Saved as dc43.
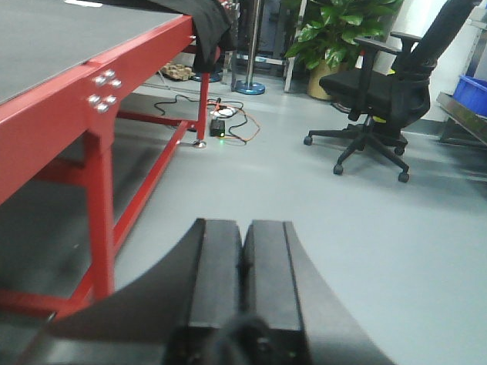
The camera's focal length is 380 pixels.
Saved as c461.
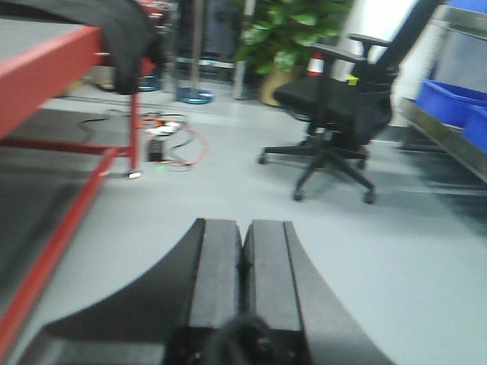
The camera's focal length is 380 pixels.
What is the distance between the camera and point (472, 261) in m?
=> 1.64 m
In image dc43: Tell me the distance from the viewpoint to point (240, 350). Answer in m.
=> 0.08 m
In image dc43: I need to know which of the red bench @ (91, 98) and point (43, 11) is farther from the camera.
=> point (43, 11)
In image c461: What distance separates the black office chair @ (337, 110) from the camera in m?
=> 1.74 m
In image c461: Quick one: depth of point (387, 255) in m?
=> 1.59 m
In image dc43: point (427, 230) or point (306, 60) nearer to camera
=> point (427, 230)
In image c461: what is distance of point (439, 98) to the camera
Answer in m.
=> 2.17 m
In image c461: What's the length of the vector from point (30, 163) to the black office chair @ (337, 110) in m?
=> 1.47 m
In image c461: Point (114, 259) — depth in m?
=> 1.34 m
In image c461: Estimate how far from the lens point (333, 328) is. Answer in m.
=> 0.08 m
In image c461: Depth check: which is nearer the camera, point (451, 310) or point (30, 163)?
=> point (451, 310)
